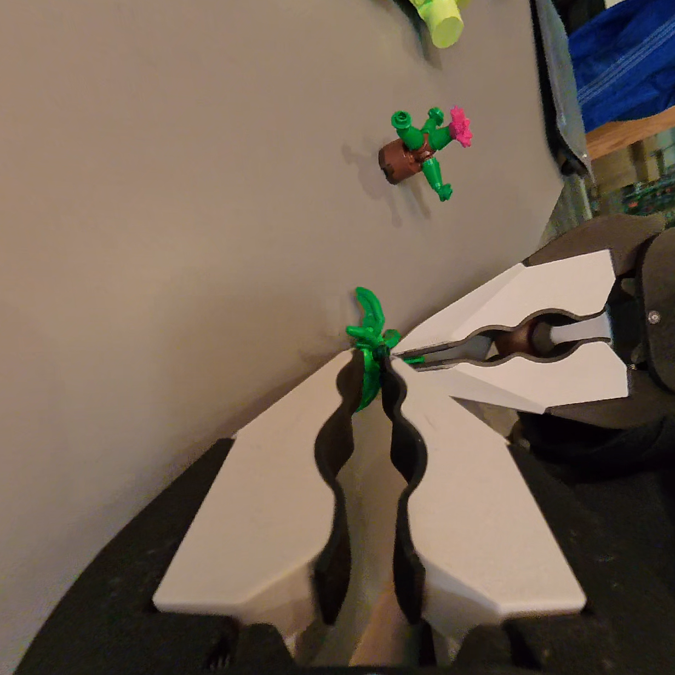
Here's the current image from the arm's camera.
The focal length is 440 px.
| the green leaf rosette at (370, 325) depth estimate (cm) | 16 |
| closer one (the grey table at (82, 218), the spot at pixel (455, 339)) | grey table at (82, 218) |
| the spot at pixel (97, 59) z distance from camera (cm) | 12 |
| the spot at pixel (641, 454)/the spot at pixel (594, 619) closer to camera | spot at pixel (594, 619) |
